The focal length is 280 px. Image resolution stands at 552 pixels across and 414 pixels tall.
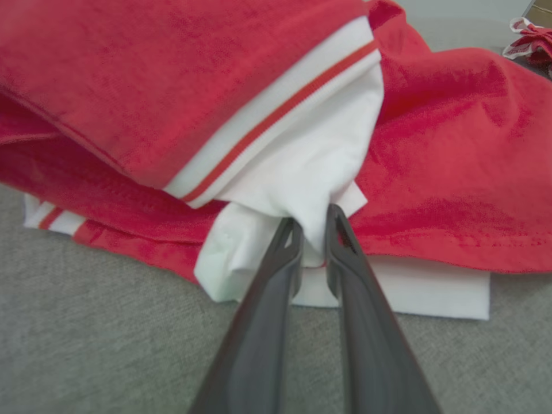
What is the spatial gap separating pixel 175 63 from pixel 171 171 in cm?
3.1

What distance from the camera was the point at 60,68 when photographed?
7.3cm

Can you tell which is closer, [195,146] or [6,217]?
[195,146]

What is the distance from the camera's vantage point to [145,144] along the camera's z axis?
84mm

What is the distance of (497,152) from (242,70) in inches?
4.43

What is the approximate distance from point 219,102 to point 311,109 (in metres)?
0.031

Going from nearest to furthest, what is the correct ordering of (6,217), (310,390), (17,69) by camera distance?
(17,69) → (310,390) → (6,217)

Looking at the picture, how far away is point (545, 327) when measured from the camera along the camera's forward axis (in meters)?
0.108

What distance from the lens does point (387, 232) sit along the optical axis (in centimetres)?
10.9

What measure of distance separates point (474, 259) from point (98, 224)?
0.141 m

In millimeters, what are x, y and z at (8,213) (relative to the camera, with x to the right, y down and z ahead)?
(-108, 3, 119)

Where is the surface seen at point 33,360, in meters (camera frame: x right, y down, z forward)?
(-0.075, 0.048, 0.091)

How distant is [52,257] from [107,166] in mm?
42

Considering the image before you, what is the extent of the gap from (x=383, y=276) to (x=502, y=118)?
0.099 m

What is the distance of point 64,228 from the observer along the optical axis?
0.106 m

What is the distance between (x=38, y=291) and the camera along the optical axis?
10.3cm

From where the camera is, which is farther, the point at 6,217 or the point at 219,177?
the point at 6,217

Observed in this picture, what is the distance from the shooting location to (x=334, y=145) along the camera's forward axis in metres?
0.100

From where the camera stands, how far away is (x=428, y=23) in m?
0.322

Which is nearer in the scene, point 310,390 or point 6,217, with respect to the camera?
point 310,390

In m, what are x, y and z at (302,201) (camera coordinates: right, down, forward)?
(0.009, -0.002, 0.092)

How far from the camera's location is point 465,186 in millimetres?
104

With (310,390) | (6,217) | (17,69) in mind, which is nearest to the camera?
(17,69)
